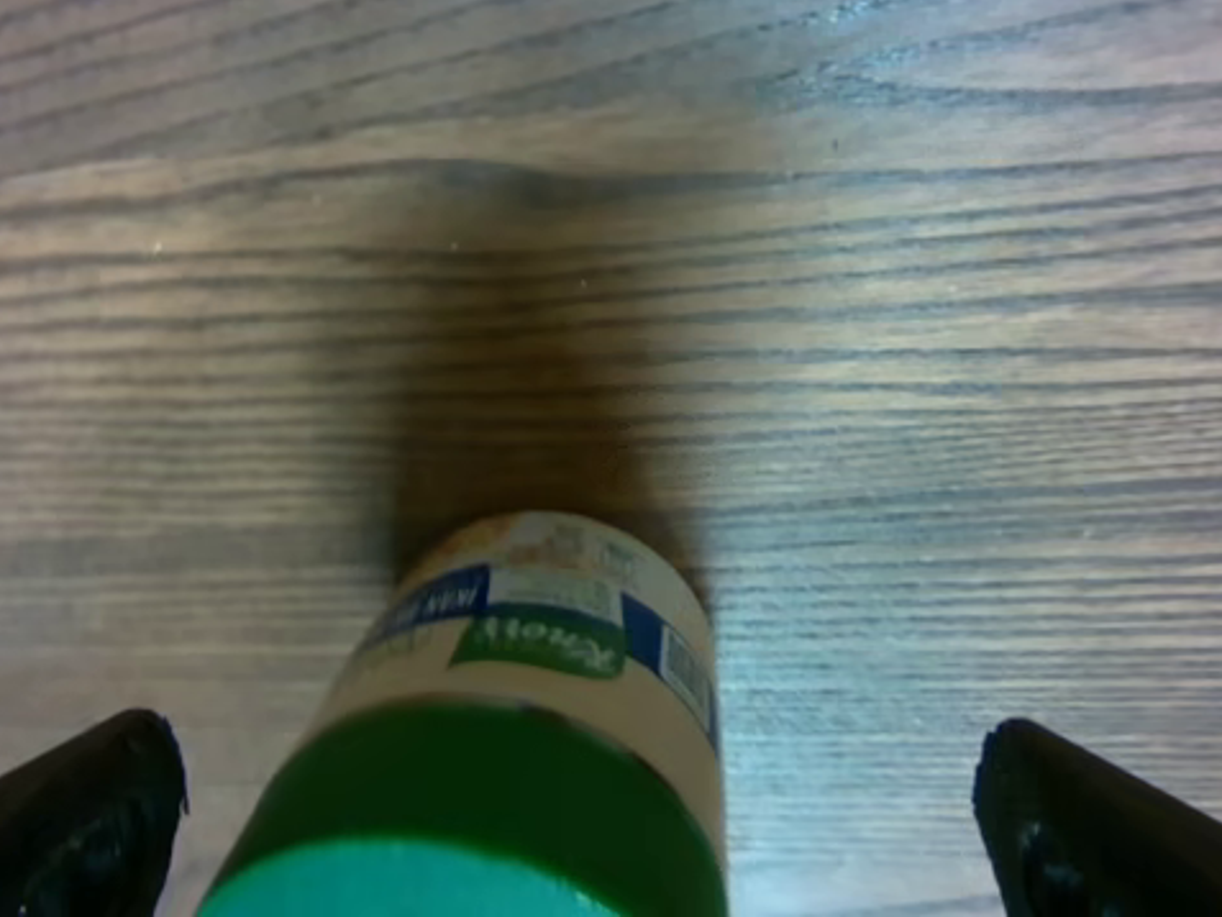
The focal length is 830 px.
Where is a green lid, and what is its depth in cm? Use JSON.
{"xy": [457, 805], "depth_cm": 8.9}
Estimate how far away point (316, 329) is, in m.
0.156
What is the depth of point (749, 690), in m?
0.173
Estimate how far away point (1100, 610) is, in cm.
15.7
